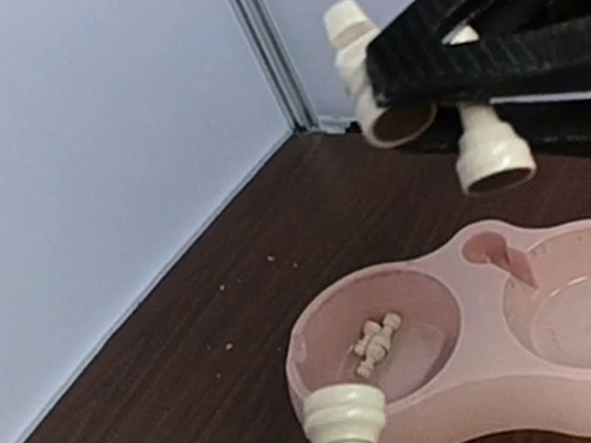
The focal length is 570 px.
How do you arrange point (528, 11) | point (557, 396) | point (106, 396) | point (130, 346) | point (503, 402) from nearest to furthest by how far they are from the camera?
1. point (528, 11)
2. point (557, 396)
3. point (503, 402)
4. point (106, 396)
5. point (130, 346)

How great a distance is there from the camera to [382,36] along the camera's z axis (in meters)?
0.12

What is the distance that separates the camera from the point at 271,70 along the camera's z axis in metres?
0.78

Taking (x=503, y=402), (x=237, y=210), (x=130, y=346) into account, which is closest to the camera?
(x=503, y=402)

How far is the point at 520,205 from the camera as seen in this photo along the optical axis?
1.635 ft

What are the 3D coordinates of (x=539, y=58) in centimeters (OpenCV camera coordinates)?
(4.7, -3.1, 10.1)

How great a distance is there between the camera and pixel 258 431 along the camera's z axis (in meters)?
0.43

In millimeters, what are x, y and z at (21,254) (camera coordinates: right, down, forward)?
(-288, 36, 556)

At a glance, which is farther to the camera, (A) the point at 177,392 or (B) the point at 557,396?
(A) the point at 177,392

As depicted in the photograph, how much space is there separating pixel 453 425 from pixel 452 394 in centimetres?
2.6

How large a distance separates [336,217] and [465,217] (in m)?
0.14

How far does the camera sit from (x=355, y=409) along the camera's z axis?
9.8cm

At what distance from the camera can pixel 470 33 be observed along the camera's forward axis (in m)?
0.12

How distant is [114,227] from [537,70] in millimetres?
593

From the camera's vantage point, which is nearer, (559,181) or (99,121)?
(559,181)

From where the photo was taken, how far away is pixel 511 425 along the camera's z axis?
0.34 metres

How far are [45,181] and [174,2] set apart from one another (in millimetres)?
271

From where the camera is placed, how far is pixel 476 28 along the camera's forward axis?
13.3cm

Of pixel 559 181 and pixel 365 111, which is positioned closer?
pixel 365 111

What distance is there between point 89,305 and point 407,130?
0.57 meters

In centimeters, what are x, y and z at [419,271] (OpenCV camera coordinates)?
(9.2, 3.8, 41.8)

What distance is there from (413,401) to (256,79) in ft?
1.81

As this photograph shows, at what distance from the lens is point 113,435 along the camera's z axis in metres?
0.49
